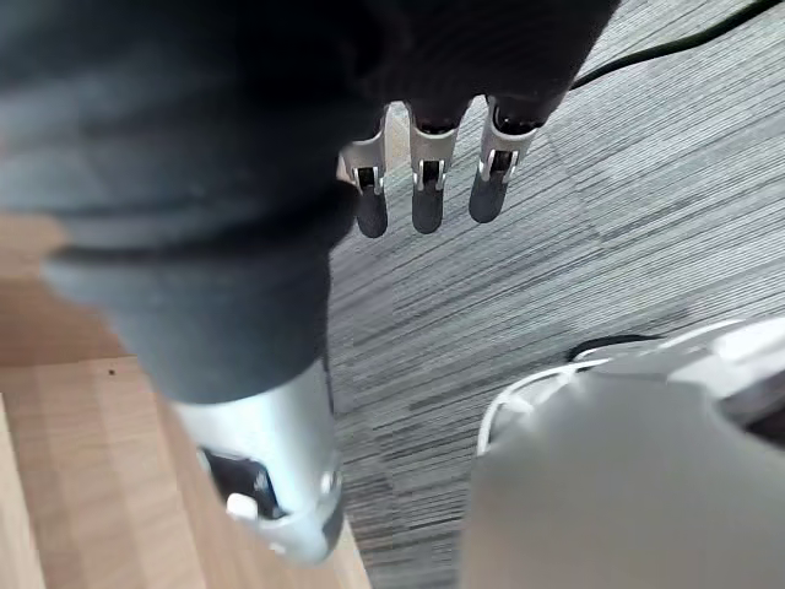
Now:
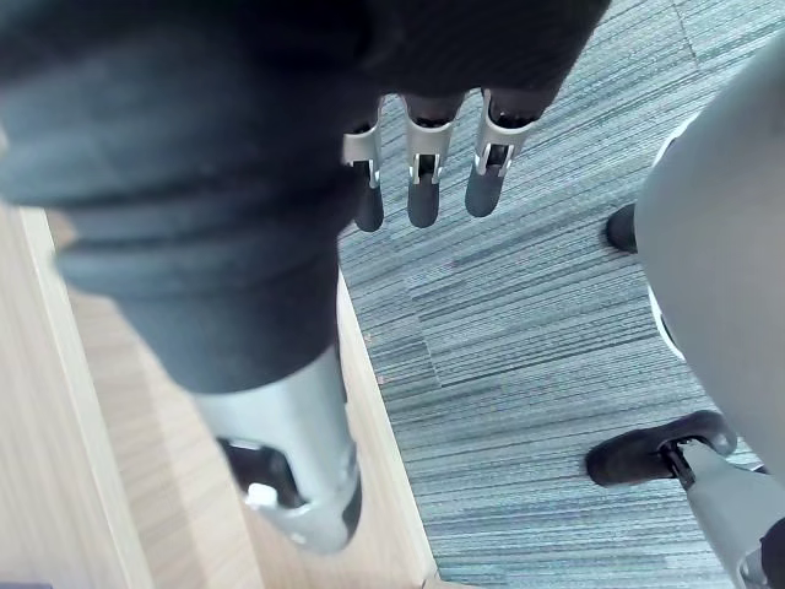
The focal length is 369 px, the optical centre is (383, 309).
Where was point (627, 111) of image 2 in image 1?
[543, 283]
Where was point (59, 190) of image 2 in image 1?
on the gripper
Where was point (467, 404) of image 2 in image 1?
[431, 546]
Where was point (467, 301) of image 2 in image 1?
[423, 445]
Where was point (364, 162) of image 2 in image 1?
on the gripper
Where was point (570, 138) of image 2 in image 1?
[497, 304]
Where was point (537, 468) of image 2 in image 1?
out of view
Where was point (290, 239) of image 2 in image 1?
on the gripper
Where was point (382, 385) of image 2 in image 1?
[352, 522]
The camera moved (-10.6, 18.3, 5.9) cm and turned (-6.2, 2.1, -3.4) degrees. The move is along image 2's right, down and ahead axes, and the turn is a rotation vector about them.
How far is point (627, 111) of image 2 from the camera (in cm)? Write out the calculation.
Same point in image 1: (543, 283)
Lens distortion: small
Without the rotation = (543, 283) rotated by (6.2, -2.1, 3.4) degrees = (531, 252)
Disparity in y = 252 - 111 = 141 px
Pixels from centre = 252 - 309 = -57 px
Depth = (focal length × move down - pixels from centre × move ahead) / disparity = (369 × 18.3 - (-57) × 5.9) / 141 = (6752.7 - (-336.3)) / 141 = 7089 / 141 = 50.3 cm
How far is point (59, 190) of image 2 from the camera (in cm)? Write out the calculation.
Same point in image 1: it moves with the camera, so can't triangulate
Depth by eye ≈ 4.7 cm
